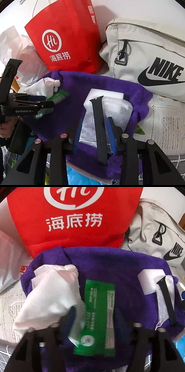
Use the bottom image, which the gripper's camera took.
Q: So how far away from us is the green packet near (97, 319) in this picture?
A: ~0.12 meters
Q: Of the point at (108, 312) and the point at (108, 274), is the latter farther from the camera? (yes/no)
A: yes
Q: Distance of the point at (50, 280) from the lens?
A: ~0.09 meters
